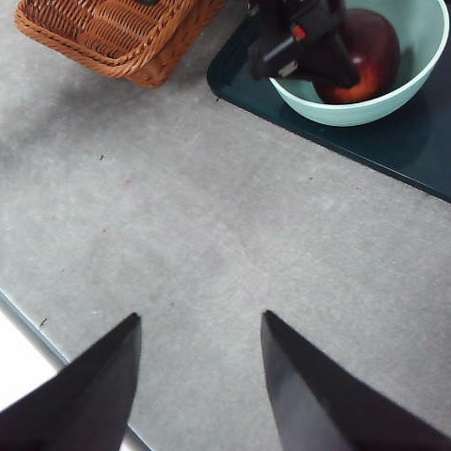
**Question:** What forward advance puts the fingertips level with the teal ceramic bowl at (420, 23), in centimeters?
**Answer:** 21.9 centimeters

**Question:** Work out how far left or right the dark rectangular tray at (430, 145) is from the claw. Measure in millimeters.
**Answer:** 162 millimeters to the right

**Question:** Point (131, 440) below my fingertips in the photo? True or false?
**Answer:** true

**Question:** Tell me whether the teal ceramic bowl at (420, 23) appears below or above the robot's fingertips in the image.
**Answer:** above

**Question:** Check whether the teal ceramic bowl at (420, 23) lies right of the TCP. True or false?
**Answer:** true

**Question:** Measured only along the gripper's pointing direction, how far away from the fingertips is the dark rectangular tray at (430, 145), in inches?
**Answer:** 7.7 inches

